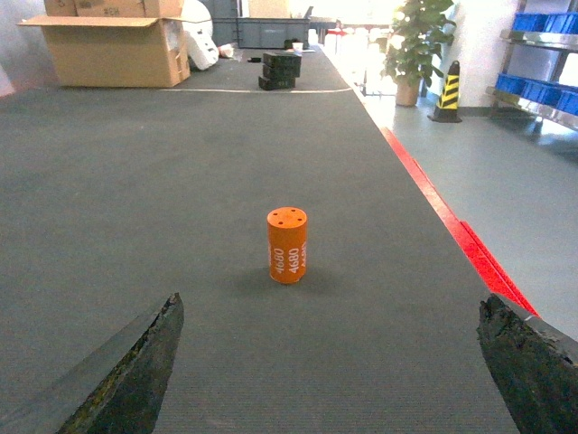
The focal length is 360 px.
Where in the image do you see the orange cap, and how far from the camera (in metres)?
(287, 245), 0.398 metres

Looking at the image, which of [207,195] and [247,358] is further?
[207,195]

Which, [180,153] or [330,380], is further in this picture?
[180,153]

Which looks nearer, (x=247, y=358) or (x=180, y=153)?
(x=247, y=358)

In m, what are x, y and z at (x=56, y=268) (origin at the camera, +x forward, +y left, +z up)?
(0.449, 0.296, -0.055)

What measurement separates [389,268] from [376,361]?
5.81 inches

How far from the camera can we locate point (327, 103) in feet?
3.999

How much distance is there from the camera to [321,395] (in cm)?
30.7

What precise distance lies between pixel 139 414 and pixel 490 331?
0.278ft

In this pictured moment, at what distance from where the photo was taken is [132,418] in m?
0.066

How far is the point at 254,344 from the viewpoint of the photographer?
351mm

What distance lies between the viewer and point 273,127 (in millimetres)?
984

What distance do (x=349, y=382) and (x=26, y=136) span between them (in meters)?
0.992

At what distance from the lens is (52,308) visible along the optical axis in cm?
38.9

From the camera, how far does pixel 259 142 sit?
0.881 m

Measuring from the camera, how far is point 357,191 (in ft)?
2.146

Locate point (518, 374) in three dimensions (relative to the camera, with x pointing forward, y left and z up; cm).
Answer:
(8.3, -5.2, -3.5)

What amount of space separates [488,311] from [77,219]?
0.601 metres
